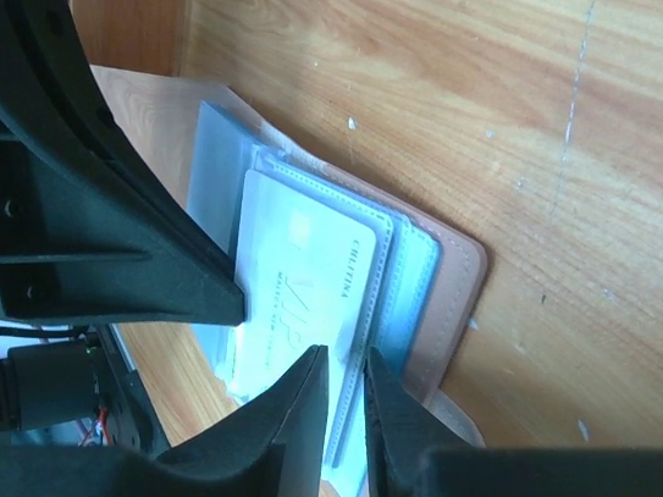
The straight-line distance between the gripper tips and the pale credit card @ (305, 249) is 3.5 centimeters.
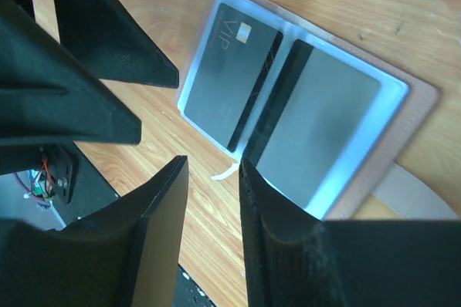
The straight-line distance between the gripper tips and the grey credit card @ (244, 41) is 9.3 centimeters.
